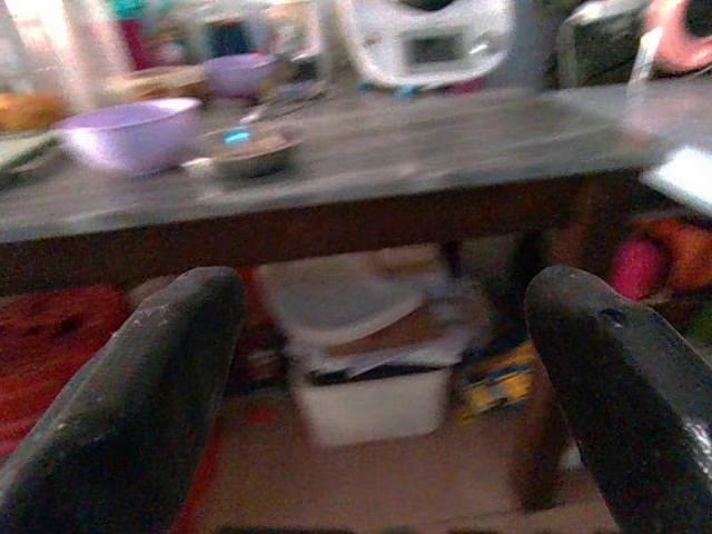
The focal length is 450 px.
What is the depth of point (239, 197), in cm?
43.8
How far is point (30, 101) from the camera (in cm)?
74.1
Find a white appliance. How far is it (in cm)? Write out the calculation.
Position in the image: (404, 43)
Endpoints: (346, 43), (510, 43)
Apparent span = 510 - 346 = 164 px
Real span: about 27.8 cm
Depth = focal length * real span / apparent span = 450 * 27.8 / 164 = 76.3 cm
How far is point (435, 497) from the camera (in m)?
0.884
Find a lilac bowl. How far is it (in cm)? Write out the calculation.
Position in the image: (238, 75)
Endpoints: (208, 75), (270, 75)
Apparent span = 270 - 208 = 62 px
Real span: about 11.3 cm
Depth = focal length * real span / apparent span = 450 * 11.3 / 62 = 82.0 cm
